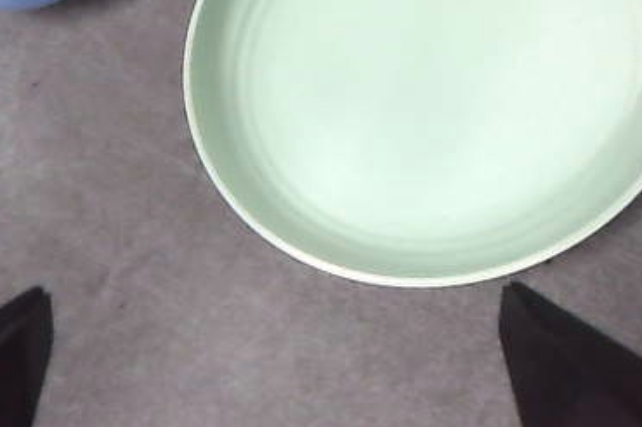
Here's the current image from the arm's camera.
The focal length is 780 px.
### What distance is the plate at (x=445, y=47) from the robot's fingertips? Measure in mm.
219 millimetres

